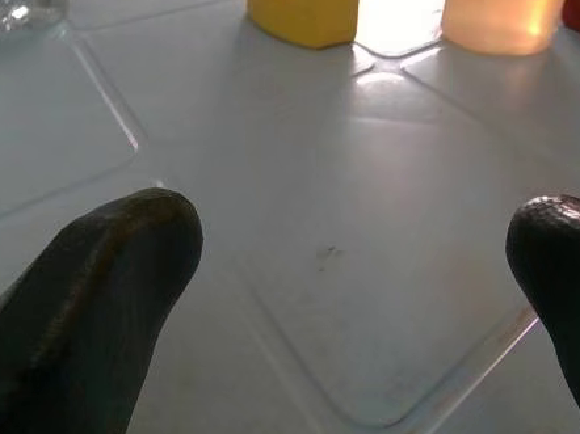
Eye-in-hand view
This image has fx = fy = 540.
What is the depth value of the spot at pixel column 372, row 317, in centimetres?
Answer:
approx. 12.1 centimetres
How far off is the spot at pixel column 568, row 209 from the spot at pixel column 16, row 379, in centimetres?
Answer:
approx. 8.1 centimetres
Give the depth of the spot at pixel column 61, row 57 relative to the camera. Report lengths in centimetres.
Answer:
approx. 21.3 centimetres
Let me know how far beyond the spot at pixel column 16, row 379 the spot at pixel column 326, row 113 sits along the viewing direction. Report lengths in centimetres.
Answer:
approx. 13.1 centimetres
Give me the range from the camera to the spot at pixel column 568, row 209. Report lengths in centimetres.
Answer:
approx. 8.5 centimetres
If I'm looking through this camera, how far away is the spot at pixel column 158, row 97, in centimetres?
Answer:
approx. 19.1 centimetres
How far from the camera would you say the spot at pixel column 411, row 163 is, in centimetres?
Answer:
approx. 16.7 centimetres
